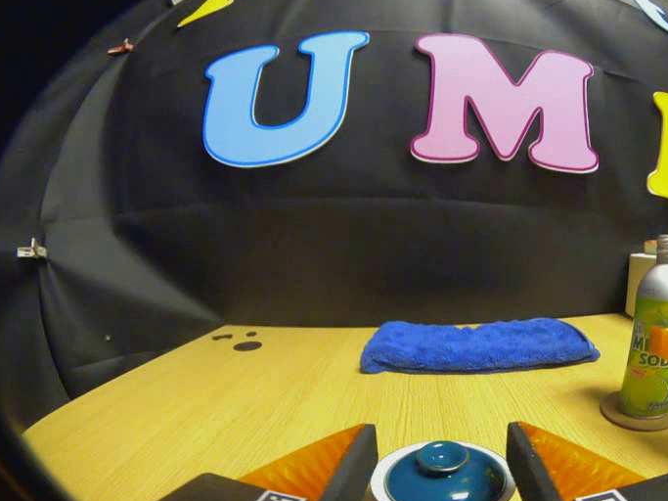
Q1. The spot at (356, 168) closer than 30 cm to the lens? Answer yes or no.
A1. no

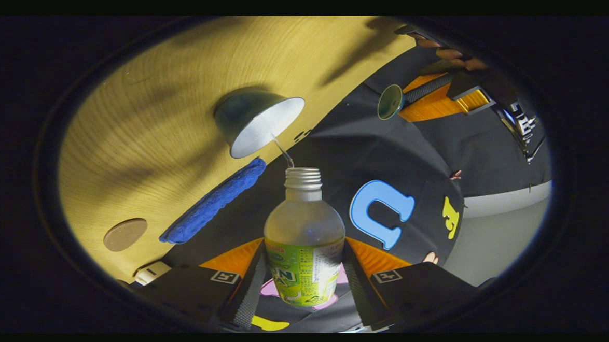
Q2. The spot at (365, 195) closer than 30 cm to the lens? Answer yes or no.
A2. no

